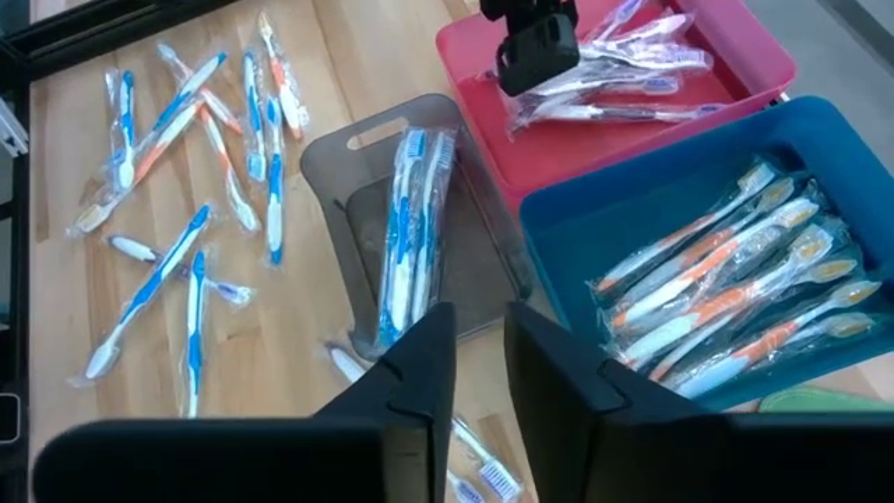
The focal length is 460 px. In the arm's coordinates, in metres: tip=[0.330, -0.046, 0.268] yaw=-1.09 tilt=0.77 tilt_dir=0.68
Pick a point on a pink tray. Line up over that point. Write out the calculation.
Pink tray: at (556, 151)
Where the gripper would land: (525, 400)
Gap right in the picture ≈ 0.044 m
Gap up in the picture ≈ 0.222 m
Picture right, in the arm's axes = (cos(yaw), sin(yaw)) = (cos(-1.09), sin(-1.09)) = (0.462, -0.887)
Picture up, in the arm's axes = (-sin(yaw), cos(yaw)) = (0.887, 0.462)
Move = gap right · picture right + gap up · picture up = 0.044 · (0.462, -0.887) + 0.222 · (0.887, 0.462) = (0.217, 0.064) m
New position = tip + move = (0.330, -0.046) + (0.217, 0.064) = (0.547, 0.018) m
Length of the move = √(0.217² + 0.064²) = 0.226 m
Lined up before moving (within 0.02 m)? 0.226 ≥ 0.02, so no
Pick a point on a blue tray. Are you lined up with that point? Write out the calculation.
Blue tray: at (597, 215)
Where the gripper would land: (525, 400)
Gap right in the picture ≈ 0.072 m
Gap up in the picture ≈ 0.153 m
Picture right, in the arm's axes = (cos(yaw), sin(yaw)) = (cos(-1.09), sin(-1.09)) = (0.462, -0.887)
Picture up, in the arm's axes = (-sin(yaw), cos(yaw)) = (0.887, 0.462)
Move = gap right · picture right + gap up · picture up = 0.072 · (0.462, -0.887) + 0.153 · (0.887, 0.462) = (0.169, 0.007) m
New position = tip + move = (0.330, -0.046) + (0.169, 0.007) = (0.499, -0.039) m
Length of the move = √(0.169² + 0.007²) = 0.169 m
Lined up (within 0.02 m)? 0.169 ≥ 0.02, so no
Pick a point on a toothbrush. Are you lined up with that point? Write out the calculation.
Toothbrush: at (756, 180)
Where the gripper would land: (525, 400)
Gap right in the picture ≈ 0.203 m
Gap up in the picture ≈ 0.171 m
Picture right, in the arm's axes = (cos(yaw), sin(yaw)) = (cos(-1.09), sin(-1.09)) = (0.462, -0.887)
Picture up, in the arm's axes = (-sin(yaw), cos(yaw)) = (0.887, 0.462)
Move = gap right · picture right + gap up · picture up = 0.203 · (0.462, -0.887) + 0.171 · (0.887, 0.462) = (0.245, -0.101) m
New position = tip + move = (0.330, -0.046) + (0.245, -0.101) = (0.575, -0.147) m
Length of the move = √(0.245² + (-0.101)²) = 0.265 m
Lined up (within 0.02 m)? 0.265 ≥ 0.02, so no
